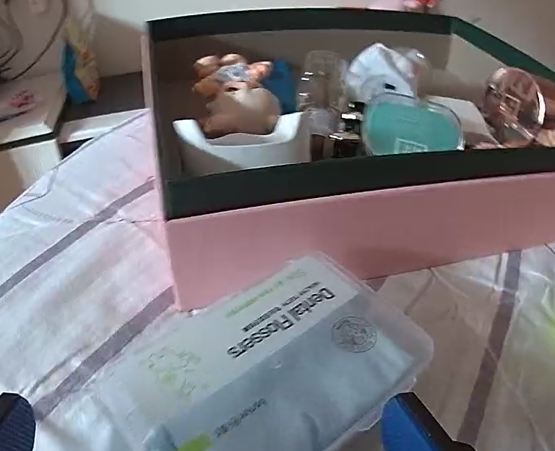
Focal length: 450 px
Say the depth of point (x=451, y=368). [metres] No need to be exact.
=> roughly 0.15 m
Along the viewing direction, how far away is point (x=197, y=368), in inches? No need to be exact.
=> roughly 4 in
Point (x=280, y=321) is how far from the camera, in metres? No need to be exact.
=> roughly 0.13 m
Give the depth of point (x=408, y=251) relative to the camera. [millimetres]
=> roughly 181 mm
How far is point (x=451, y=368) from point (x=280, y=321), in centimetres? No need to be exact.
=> roughly 7 cm
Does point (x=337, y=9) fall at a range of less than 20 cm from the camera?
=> nope
